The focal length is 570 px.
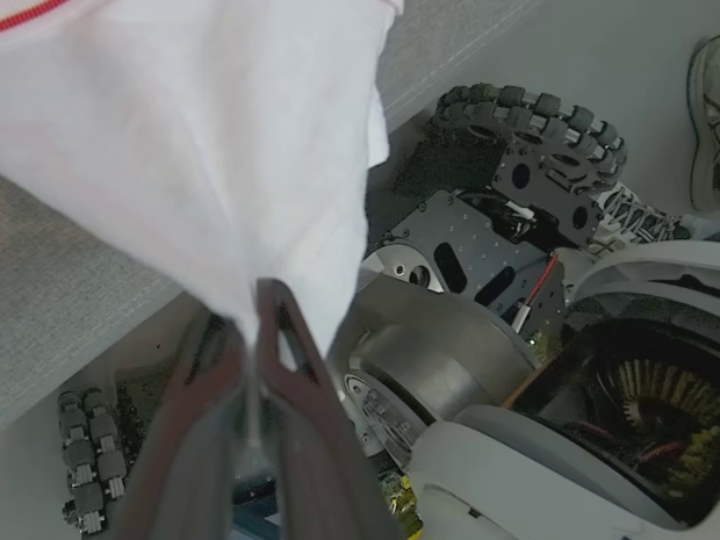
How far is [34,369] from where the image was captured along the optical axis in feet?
0.65

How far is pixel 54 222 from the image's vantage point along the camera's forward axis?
191 millimetres

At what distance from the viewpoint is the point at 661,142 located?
86.8 cm

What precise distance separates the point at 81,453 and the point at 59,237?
0.24m

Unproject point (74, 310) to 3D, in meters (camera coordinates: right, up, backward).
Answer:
(-0.107, -0.016, -0.203)

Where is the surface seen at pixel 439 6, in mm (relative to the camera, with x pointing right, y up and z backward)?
(38, 127, -279)

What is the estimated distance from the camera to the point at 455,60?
0.956 ft

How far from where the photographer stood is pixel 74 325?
20.4cm

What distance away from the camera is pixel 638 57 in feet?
2.62

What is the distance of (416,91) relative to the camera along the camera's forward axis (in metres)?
0.28

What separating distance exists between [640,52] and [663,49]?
0.05 m

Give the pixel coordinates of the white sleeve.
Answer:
(174, 136)

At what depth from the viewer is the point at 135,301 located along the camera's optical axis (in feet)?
0.71
